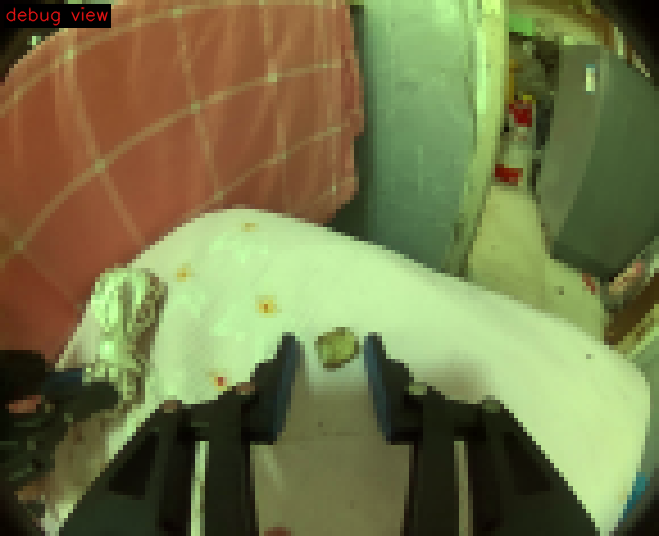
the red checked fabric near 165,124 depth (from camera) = 6 inches.
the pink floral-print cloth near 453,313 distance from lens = 5 inches.
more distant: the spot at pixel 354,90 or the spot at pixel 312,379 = The spot at pixel 354,90.
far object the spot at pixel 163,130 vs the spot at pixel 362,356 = The spot at pixel 163,130.
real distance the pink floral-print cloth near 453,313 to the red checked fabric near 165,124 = 10 inches.
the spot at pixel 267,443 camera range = 3 inches.
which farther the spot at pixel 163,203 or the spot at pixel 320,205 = The spot at pixel 320,205.
